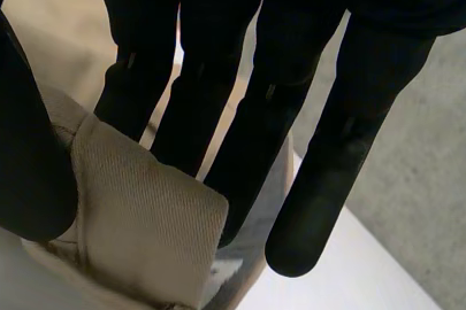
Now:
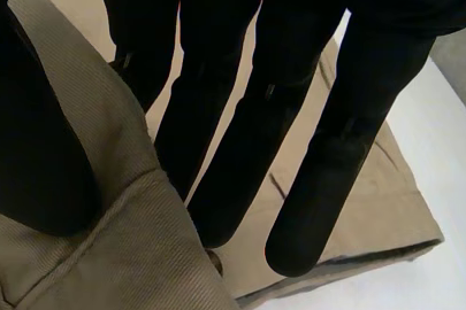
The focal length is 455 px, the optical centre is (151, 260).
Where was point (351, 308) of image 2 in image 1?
out of view
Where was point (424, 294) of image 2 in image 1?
out of view
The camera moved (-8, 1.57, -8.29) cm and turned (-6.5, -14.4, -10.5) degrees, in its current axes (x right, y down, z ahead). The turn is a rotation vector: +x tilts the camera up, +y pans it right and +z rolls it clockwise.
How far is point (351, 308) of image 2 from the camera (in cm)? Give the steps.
Same point in image 1: out of view, so can't triangulate
Depth ≈ 26.5 cm
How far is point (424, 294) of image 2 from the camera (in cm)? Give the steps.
Same point in image 1: out of view, so can't triangulate
Depth ≈ 31.6 cm
